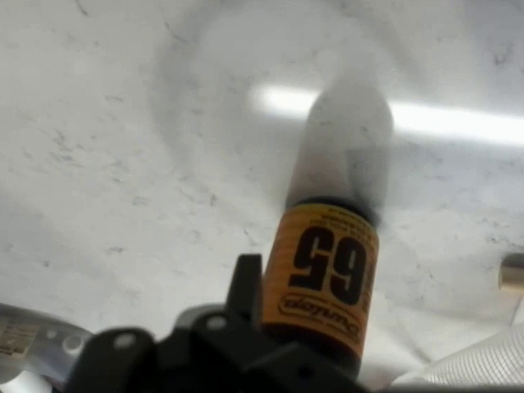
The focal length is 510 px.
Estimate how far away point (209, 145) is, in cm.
22.7
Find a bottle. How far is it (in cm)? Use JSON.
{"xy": [324, 254], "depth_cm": 21.6}
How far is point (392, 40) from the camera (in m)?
0.167
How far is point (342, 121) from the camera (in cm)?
19.9
